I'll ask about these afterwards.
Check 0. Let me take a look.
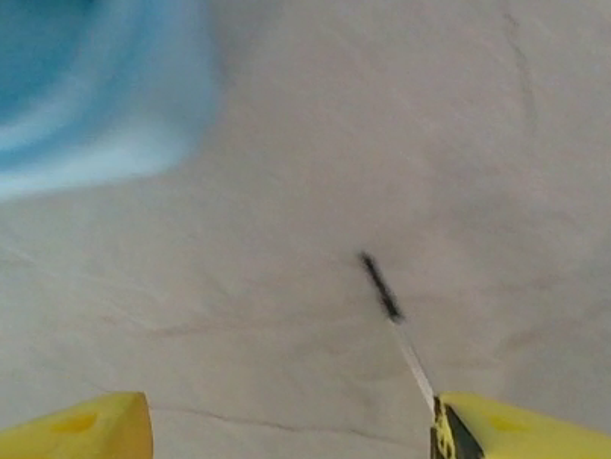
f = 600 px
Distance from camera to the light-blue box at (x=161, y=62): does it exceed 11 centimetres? No.
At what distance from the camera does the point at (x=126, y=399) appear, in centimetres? Approximately 8.6 centimetres.
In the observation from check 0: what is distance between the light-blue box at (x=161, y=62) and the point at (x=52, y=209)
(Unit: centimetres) Approximately 8.5 centimetres.
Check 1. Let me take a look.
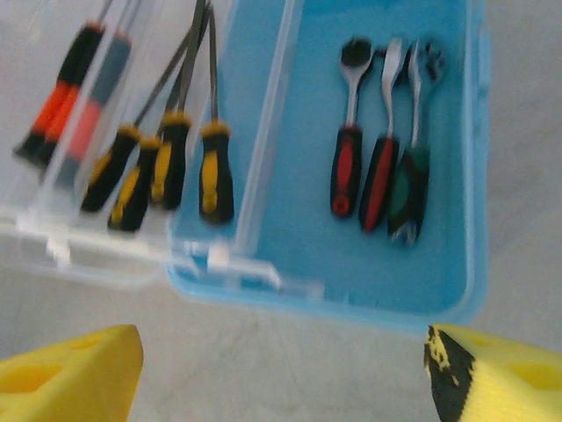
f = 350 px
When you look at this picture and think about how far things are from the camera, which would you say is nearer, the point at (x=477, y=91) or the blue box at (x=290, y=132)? The point at (x=477, y=91).
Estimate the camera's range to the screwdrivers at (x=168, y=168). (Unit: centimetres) Approximately 18.9 centimetres.
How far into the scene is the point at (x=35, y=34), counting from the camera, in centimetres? Approximately 47.6 centimetres.
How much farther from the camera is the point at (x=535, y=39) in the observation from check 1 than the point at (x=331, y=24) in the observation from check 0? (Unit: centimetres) 10.2 centimetres.
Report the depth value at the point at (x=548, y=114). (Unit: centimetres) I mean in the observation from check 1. Approximately 21.9 centimetres.
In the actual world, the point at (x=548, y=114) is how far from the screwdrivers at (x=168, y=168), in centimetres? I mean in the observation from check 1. Approximately 23.9 centimetres.
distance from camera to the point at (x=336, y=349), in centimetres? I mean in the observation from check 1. Approximately 21.1 centimetres.
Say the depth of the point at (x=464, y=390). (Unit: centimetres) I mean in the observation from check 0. Approximately 13.6 centimetres.
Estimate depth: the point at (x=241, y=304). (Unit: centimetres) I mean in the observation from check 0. Approximately 13.9 centimetres.
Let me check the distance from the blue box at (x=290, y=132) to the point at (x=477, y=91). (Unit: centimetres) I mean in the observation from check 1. Approximately 13.9 centimetres.
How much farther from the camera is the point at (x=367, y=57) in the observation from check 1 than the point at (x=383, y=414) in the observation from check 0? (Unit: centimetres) 12.3 centimetres.
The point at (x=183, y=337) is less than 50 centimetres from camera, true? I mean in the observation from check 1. Yes.
